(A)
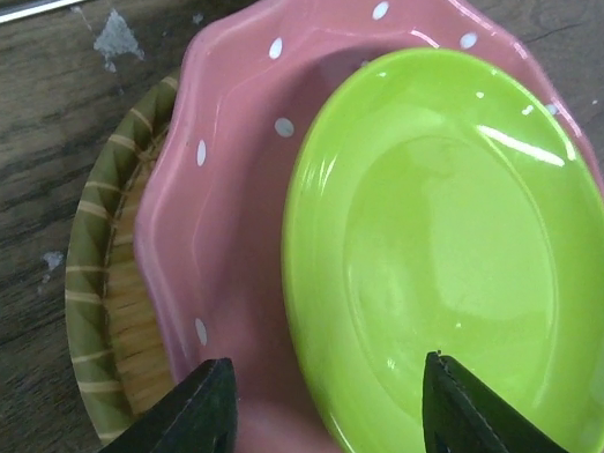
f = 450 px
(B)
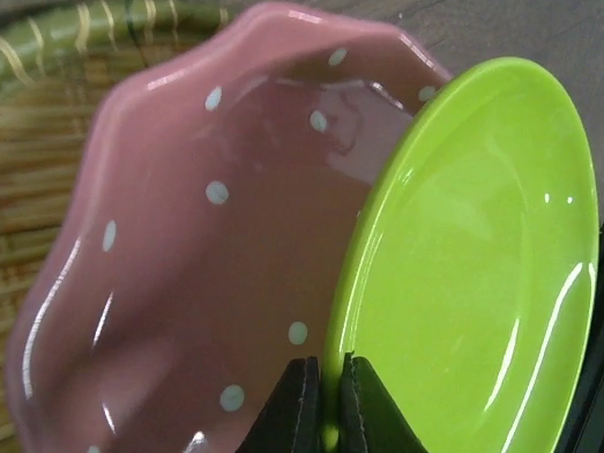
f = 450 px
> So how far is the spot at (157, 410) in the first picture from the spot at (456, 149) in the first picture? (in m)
~0.134 m
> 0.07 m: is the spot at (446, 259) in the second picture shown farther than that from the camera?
yes
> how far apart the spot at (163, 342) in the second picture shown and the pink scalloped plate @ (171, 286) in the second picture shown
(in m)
~0.017 m
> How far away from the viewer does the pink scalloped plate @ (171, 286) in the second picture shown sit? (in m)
~0.143 m
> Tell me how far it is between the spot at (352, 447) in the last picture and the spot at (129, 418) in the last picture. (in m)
~0.096 m
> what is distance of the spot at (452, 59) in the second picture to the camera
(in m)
~0.253 m
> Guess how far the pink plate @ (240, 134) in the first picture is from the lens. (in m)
~0.128 m
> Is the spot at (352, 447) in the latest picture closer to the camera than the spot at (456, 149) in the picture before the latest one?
yes
